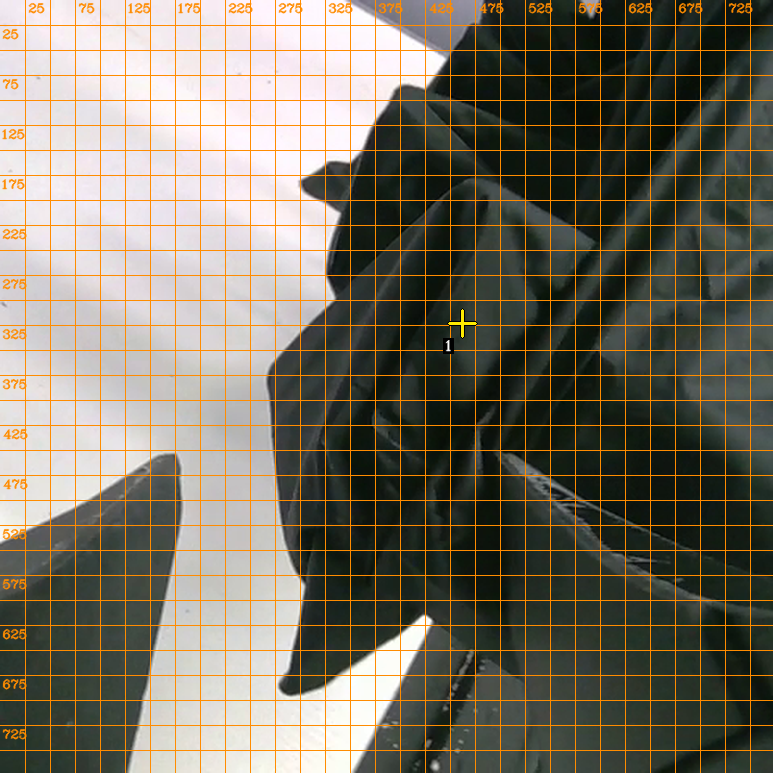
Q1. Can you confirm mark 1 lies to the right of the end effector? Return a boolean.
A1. True

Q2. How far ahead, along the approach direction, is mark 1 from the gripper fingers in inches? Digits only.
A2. 0.3

